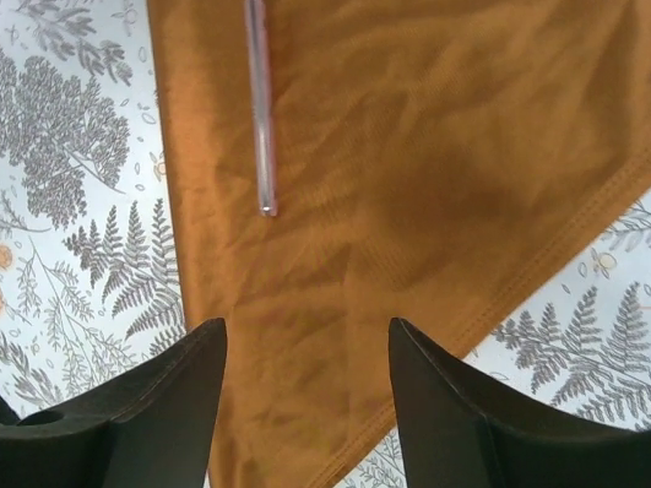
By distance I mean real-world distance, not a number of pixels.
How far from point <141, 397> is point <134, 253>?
My estimate is 25.3 cm.

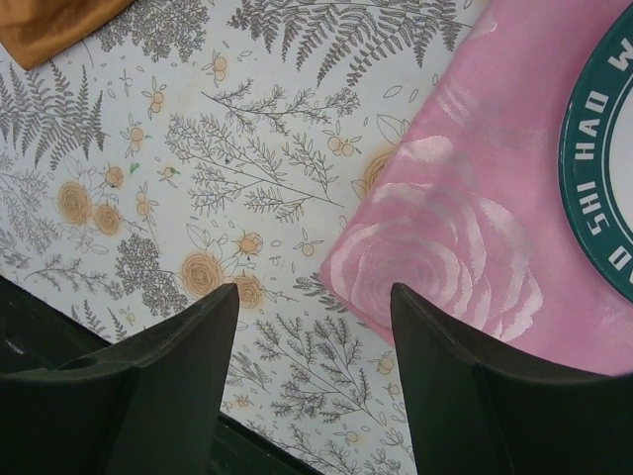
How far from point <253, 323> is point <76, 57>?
My estimate is 26.8 cm.

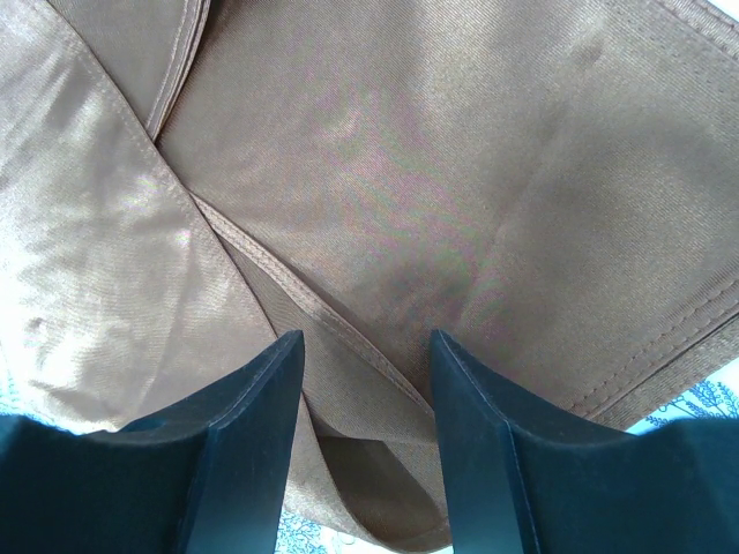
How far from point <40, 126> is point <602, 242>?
My estimate is 24.1 cm.

